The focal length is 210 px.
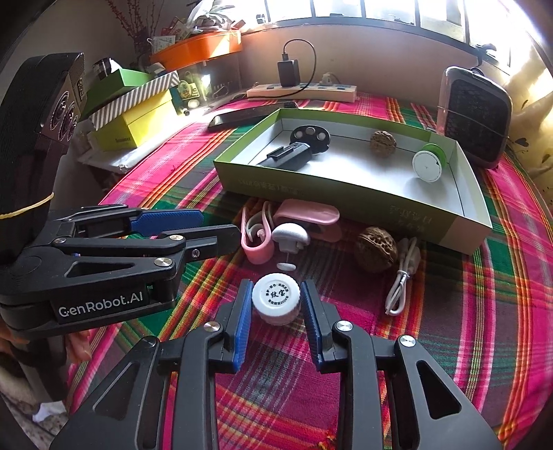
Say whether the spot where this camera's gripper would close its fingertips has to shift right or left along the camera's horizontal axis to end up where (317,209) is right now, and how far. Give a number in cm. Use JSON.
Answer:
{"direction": "right", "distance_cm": 2.8}

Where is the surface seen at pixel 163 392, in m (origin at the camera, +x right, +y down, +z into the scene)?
(-0.041, 0.059, 0.054)

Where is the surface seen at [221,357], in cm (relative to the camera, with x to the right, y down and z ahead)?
(-1.9, 4.5, 6.6)

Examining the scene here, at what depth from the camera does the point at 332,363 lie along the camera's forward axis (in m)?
0.065

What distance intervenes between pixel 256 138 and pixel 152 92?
32.7 centimetres

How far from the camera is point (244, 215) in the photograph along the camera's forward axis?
0.522 feet

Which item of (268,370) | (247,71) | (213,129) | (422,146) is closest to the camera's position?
(268,370)

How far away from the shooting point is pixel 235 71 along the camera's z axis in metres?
0.517

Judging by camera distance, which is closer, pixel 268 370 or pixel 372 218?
pixel 268 370

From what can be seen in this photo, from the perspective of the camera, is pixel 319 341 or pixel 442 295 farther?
pixel 442 295

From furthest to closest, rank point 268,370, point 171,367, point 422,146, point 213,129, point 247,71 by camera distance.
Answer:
point 247,71 → point 213,129 → point 422,146 → point 268,370 → point 171,367

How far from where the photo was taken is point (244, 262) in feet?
0.503

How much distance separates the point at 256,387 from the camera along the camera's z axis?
9.7 cm

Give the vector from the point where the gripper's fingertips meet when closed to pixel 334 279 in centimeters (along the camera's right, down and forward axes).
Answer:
(3.8, -0.6, 0.6)

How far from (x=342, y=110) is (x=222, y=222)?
0.312 metres

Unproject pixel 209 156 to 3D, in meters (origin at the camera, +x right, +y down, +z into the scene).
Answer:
(-0.090, -0.103, 0.271)

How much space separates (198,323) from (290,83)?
0.499 metres

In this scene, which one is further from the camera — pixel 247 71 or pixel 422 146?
pixel 247 71

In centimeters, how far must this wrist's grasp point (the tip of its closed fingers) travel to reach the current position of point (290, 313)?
2.4

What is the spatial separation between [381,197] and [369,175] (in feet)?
0.253

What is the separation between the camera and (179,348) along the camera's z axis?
0.226 feet

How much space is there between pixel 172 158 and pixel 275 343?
30.3 centimetres

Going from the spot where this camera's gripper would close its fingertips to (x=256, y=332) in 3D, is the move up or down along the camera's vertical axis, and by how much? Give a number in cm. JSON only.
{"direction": "down", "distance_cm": 2.4}

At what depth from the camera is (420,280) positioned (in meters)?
0.121

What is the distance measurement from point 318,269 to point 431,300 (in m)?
0.085

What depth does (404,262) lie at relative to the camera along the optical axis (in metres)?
0.118

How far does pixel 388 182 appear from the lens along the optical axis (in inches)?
7.26
